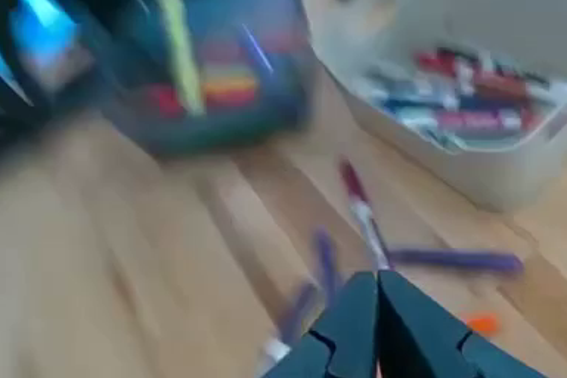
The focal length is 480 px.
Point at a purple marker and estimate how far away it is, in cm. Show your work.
Pixel: (483, 260)
Endpoints: (388, 252), (522, 264)
Apparent span = √((522 − 388)² + (264 − 252)²) = 135 px
True span ≈ 8.8 cm
Depth = focal length × true span / apparent span = 480 × 8.8 / 135 = 31.3 cm
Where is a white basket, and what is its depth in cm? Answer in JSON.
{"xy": [477, 2], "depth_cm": 38.6}
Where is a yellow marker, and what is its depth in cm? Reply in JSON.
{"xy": [172, 5], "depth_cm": 48.2}
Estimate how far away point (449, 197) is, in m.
0.354
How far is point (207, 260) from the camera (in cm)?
39.6
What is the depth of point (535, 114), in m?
0.360
